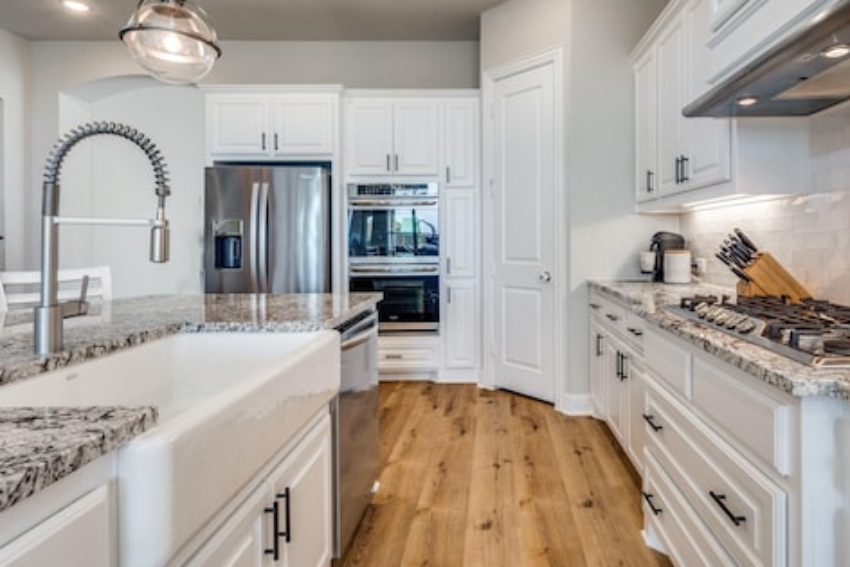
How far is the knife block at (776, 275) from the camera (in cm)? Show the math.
Opposite edges: (737, 289), (807, 289)
Physical span ≈ 27.9 cm
Apparent span = 807 − 737 = 70 px
Focal length ≈ 520 px
Distance = focal length × physical span / apparent span = 520 × 27.9 / 70 = 207.3 cm
